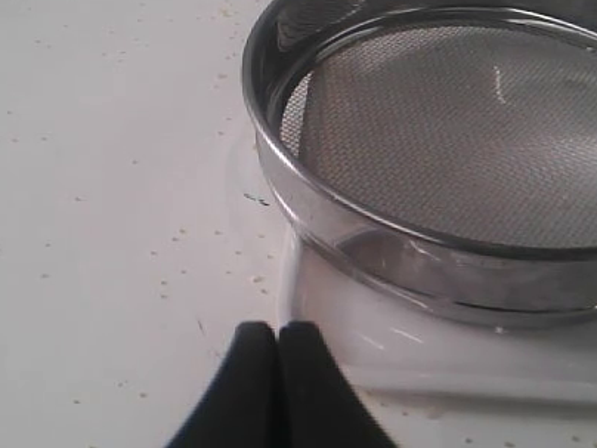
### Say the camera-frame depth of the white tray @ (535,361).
26.4 centimeters

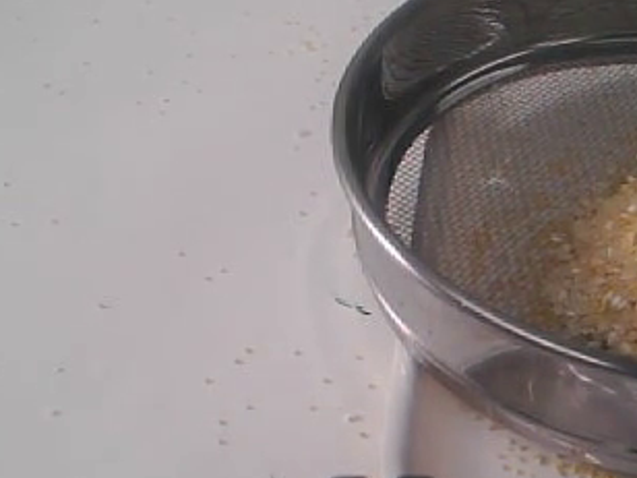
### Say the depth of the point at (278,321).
32.9 centimeters

